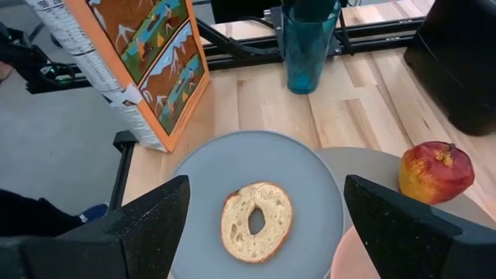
Give the lateral move that would center the gripper on the orange printed cereal box @ column 147, row 70. Use a full sentence.
=> The TCP must translate sideways to align with the orange printed cereal box @ column 147, row 70, by 148 millimeters to the left.
Robot, how far up or down in your own frame do you need to shift to line up with the orange printed cereal box @ column 147, row 70? Use a full sentence.
=> In the gripper frame, the vertical correction needed to align with the orange printed cereal box @ column 147, row 70 is 26 millimeters up.
how far forward must the claw go to be level with the orange printed cereal box @ column 147, row 70
Use a full sentence.
=> Counting only the direction the gripper points, the orange printed cereal box @ column 147, row 70 is ahead of the jaw tips by 265 millimeters.
